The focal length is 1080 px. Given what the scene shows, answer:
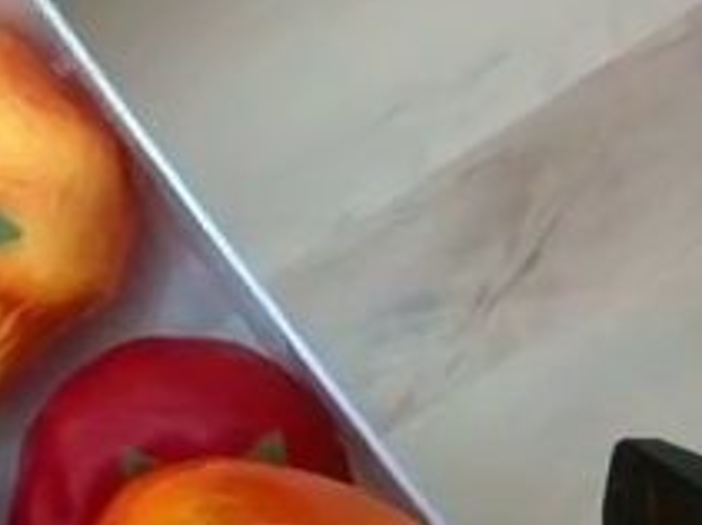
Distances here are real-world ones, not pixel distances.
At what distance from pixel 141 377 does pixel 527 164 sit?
11.2 cm

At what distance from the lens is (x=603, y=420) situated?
248mm

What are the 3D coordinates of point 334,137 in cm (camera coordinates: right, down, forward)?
(-0.5, -2.9, 26.0)

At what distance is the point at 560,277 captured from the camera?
25.3cm

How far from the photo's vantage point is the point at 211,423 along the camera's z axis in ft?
0.588

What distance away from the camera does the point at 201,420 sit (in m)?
0.179

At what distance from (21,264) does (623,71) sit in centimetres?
14.4

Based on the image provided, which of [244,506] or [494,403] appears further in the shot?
[494,403]

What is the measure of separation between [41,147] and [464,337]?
0.107 metres

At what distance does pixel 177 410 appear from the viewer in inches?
7.09

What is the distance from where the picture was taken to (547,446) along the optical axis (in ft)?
0.809

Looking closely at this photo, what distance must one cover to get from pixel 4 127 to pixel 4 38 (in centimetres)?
2.2

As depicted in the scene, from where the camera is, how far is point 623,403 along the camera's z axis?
24.8 cm

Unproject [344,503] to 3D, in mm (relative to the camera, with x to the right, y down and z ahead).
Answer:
(-1, 32, 145)

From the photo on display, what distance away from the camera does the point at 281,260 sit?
0.254 metres

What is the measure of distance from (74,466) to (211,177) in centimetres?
9.8

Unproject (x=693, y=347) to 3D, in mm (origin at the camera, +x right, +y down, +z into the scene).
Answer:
(71, 18, 250)

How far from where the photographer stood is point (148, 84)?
263mm

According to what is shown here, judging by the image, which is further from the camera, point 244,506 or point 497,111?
point 497,111
